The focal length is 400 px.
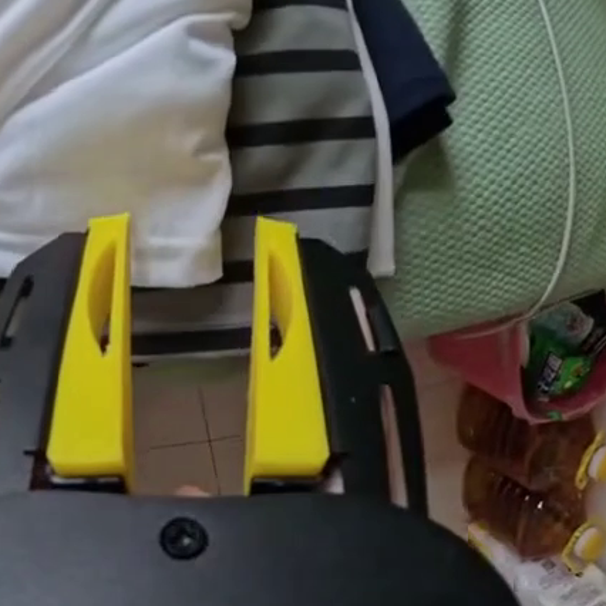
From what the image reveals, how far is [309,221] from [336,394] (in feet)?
0.391

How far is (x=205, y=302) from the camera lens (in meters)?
0.182

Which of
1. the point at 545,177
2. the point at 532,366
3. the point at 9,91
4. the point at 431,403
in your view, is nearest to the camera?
the point at 9,91

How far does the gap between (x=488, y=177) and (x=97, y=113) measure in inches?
8.98

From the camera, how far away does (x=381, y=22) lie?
18.3 cm

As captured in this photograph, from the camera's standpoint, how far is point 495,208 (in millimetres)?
245

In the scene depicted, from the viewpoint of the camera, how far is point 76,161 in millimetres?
138

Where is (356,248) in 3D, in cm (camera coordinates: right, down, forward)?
(2.6, -2.6, 19.2)

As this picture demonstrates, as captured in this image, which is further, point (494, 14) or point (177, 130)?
point (494, 14)

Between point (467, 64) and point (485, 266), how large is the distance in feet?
0.424

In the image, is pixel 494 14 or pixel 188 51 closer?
pixel 188 51

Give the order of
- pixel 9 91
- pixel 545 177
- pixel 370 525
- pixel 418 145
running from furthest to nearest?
pixel 545 177
pixel 418 145
pixel 9 91
pixel 370 525

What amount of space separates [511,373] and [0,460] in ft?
1.755

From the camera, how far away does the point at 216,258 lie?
0.162 m

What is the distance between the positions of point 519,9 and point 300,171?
0.764 feet

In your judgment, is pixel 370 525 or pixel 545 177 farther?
pixel 545 177

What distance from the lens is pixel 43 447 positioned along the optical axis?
0.057m

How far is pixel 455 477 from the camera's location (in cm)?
79.7

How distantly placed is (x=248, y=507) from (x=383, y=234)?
0.164 metres

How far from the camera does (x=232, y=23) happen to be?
143 mm

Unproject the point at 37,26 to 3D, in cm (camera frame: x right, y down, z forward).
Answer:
(-11.1, -12.0, 11.8)

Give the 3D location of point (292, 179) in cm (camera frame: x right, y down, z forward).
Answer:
(-0.4, -5.5, 17.6)

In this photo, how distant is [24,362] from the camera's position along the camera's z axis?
0.213ft
